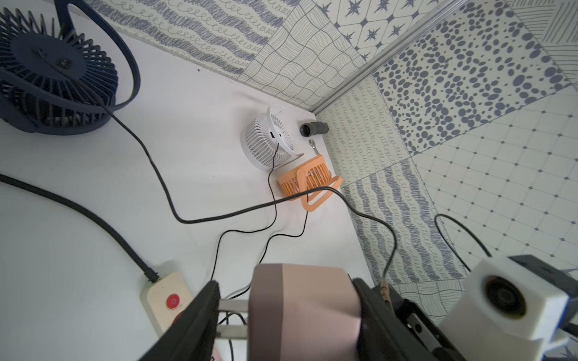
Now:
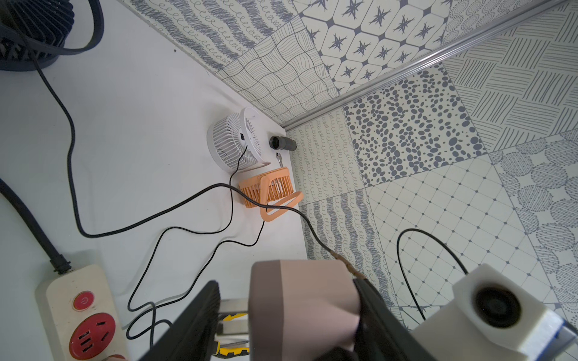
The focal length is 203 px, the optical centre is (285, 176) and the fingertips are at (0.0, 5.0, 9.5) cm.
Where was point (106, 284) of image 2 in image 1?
[186, 287]
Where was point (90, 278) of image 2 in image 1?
[173, 283]
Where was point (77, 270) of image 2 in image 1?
[164, 278]
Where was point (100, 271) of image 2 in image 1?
[180, 277]
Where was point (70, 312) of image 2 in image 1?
[166, 311]
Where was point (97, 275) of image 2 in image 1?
[178, 280]
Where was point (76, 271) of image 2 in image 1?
[163, 279]
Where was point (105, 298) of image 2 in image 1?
[187, 297]
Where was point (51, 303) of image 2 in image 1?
[152, 306]
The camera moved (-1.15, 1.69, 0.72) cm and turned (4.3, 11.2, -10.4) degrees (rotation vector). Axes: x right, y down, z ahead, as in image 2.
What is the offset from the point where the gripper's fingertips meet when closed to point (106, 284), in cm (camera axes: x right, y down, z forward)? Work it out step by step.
Match in image 1: (186, 287)
Lens distortion: small, but non-square pixels can throw off triangulation
Estimated depth ≈ 23.3 cm
Right of the camera ≈ -20.6 cm
Down from the camera ≈ 11.7 cm
From the fingertips = (right, down, depth) − fingertips = (-20.6, 11.7, 23.3) − (0.0, 5.0, 9.5) = (-20.6, 6.7, 13.8) cm
Between the fingers? no
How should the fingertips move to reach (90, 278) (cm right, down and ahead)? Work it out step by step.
Match in image 1: (173, 283)
Lens distortion: small, but non-square pixels can throw off triangulation
Estimated depth ≈ 22.3 cm
Right of the camera ≈ -21.5 cm
Down from the camera ≈ 10.6 cm
From the fingertips = (right, down, depth) − fingertips = (-21.5, 10.6, 22.3) − (0.0, 5.0, 9.5) = (-21.5, 5.6, 12.8) cm
Between the fingers? no
